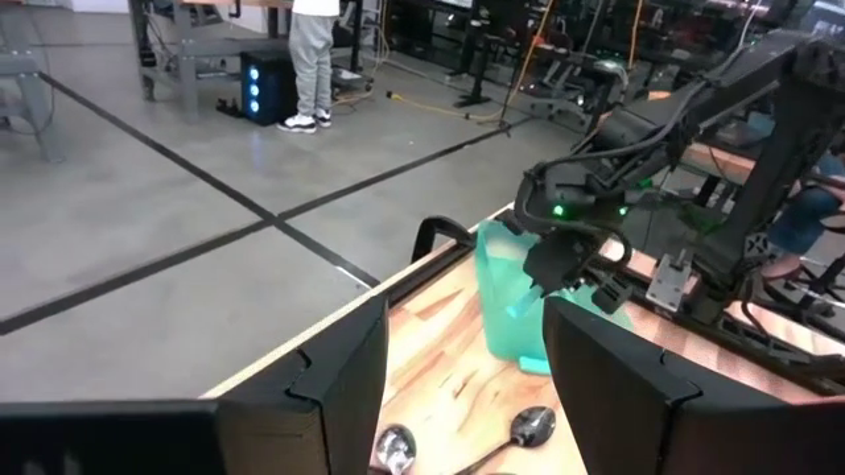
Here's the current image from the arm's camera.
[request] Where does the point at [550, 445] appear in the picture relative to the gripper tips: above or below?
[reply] Below.
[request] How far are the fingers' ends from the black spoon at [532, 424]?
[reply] Approximately 15.9 inches.
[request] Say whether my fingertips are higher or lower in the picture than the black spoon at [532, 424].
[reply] Higher.
